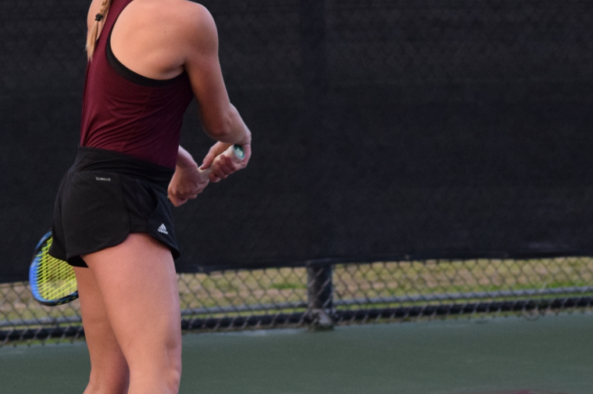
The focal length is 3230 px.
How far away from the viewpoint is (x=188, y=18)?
251 inches

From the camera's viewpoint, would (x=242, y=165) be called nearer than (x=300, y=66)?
Yes

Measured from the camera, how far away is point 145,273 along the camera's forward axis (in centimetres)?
653

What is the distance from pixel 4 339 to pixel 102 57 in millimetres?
8054

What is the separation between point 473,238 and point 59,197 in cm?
855

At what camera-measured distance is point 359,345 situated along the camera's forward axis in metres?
14.5

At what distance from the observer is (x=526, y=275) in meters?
18.6

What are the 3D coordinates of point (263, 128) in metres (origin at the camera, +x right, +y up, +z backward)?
(-0.15, 0.31, -14.59)

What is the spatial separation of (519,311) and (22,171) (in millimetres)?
3194

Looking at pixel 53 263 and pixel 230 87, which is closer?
pixel 53 263

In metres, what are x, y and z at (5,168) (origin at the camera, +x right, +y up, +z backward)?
(-1.24, 0.12, -13.77)

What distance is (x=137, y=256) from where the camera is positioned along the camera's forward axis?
6.54 meters

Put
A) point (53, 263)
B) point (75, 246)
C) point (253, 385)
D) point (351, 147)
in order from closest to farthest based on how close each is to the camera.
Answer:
point (75, 246) → point (53, 263) → point (253, 385) → point (351, 147)

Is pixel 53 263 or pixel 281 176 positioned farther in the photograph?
pixel 281 176

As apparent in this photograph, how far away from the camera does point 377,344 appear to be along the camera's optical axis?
1454 centimetres

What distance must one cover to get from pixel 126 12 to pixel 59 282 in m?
1.69

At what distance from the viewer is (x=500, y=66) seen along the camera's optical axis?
15353mm

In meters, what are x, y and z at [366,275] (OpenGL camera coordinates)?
(0.37, -0.42, -17.24)

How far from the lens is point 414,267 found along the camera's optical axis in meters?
18.2

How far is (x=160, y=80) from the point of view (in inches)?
254

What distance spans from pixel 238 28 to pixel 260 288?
247 cm

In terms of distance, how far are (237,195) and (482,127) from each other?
1.40m

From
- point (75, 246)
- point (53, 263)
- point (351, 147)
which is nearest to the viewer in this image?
point (75, 246)
